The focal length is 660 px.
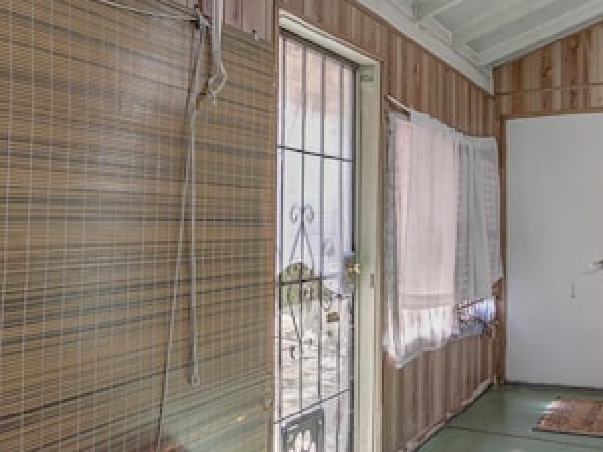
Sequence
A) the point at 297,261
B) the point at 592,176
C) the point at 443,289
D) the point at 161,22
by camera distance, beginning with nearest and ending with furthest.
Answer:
the point at 161,22, the point at 297,261, the point at 443,289, the point at 592,176

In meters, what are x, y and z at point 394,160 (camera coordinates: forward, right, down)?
(3.21, 0.46, -0.32)

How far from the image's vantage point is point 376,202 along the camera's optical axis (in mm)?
3102

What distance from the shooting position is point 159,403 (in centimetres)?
178

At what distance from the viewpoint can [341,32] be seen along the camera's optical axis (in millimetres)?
2765

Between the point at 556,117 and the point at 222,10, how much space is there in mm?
3681

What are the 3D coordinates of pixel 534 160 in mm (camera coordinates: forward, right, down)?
(5046, 1813, -508)

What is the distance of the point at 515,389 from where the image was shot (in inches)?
194

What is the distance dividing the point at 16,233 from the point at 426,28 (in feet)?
9.36

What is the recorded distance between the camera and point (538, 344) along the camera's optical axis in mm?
5039

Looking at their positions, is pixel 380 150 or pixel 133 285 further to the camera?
pixel 380 150

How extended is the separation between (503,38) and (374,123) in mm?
1921

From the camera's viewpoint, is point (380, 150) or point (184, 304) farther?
point (380, 150)

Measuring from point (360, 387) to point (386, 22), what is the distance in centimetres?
176

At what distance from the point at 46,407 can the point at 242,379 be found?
2.48ft

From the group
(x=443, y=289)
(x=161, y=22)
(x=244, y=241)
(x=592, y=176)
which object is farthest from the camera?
(x=592, y=176)

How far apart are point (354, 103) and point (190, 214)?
150 cm

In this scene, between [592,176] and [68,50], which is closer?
[68,50]

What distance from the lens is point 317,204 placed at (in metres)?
2.83

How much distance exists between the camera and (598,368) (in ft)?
15.9

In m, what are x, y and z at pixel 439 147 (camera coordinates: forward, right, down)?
(3.71, 0.79, -0.45)

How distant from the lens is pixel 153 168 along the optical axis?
1740 mm

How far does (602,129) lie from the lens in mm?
4815
